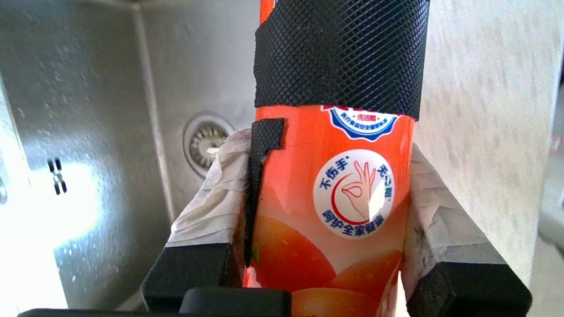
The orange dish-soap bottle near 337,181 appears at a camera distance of 9.4 centimetres.
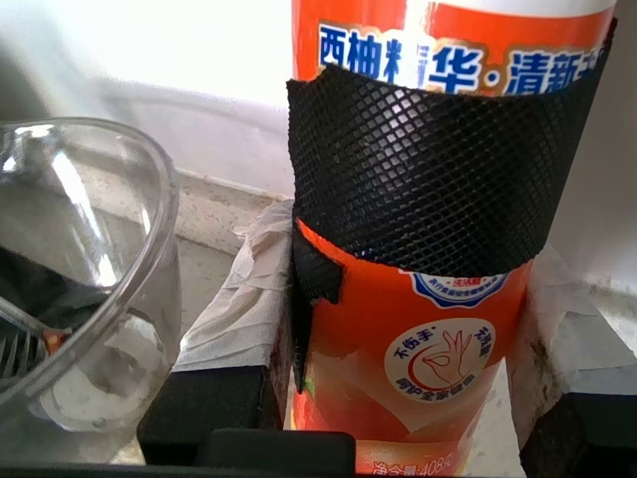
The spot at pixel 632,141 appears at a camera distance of 13.1 centimetres.
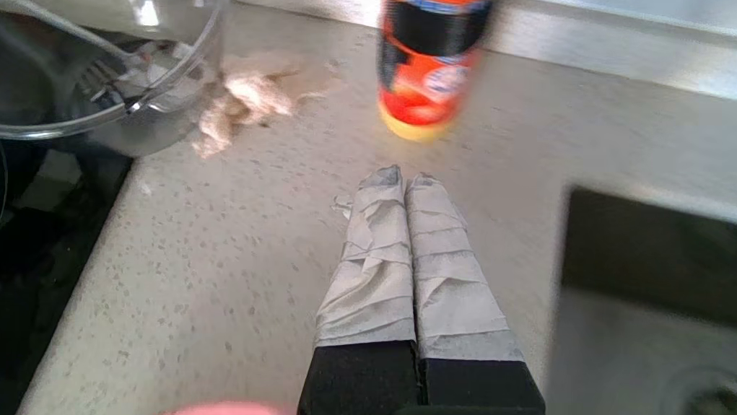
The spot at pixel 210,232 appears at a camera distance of 29.2 centimetres.
